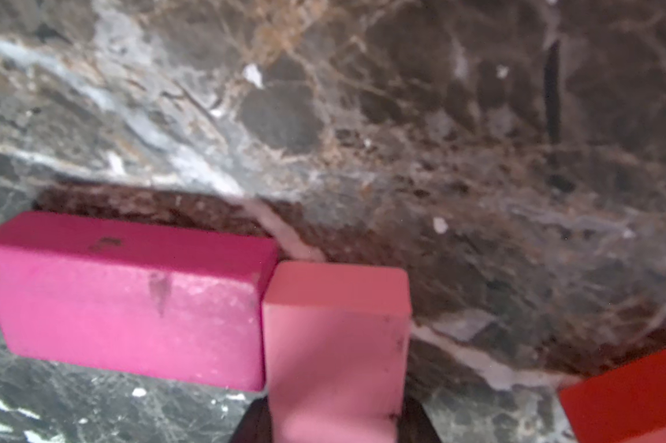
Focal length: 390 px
does the pink brick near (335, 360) fall within 0.012 metres of gripper tips
no
